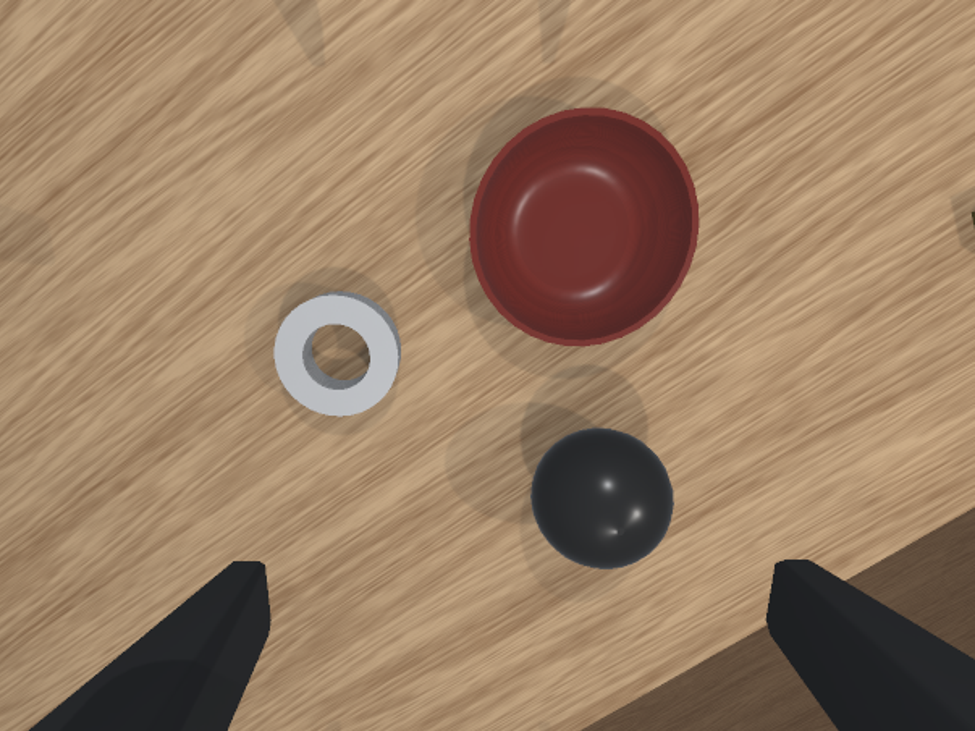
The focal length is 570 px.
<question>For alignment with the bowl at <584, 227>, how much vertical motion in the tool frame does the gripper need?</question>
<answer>Up 2.4 inches.</answer>
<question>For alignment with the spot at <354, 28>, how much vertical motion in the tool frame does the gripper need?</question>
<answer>Up 5.7 inches.</answer>
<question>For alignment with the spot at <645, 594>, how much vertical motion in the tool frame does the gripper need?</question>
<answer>Down 5.7 inches.</answer>
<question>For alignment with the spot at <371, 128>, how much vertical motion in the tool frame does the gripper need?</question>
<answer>Up 4.1 inches.</answer>
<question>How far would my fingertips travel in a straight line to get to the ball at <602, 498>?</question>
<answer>Roughly 6.2 inches.</answer>
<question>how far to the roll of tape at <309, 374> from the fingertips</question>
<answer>Roughly 7.9 inches.</answer>
